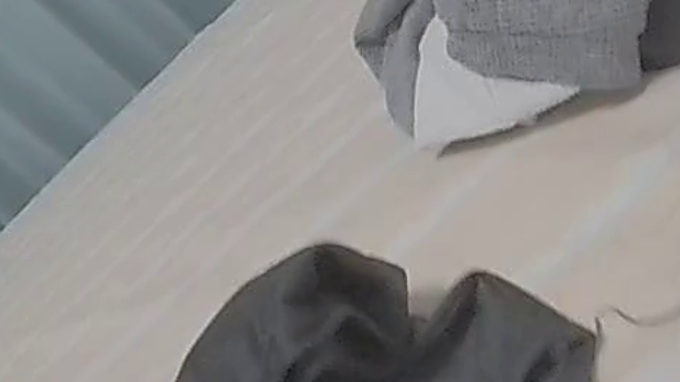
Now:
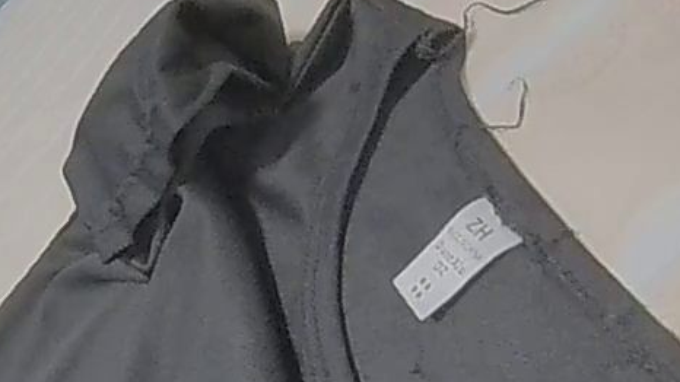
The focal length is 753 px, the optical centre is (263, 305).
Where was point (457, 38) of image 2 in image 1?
[590, 343]
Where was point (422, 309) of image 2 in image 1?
out of view
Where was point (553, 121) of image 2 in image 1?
out of view
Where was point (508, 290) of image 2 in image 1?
out of view
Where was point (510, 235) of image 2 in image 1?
out of view
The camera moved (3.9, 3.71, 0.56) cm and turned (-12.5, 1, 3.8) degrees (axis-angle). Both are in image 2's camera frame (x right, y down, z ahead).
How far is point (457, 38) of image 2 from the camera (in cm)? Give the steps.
Match in image 1: (590, 343)
Lens distortion: too large to triangulate
Estimated depth ≈ 22.1 cm
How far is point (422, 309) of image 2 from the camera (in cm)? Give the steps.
Match in image 1: out of view, so can't triangulate
Estimated depth ≈ 18.1 cm
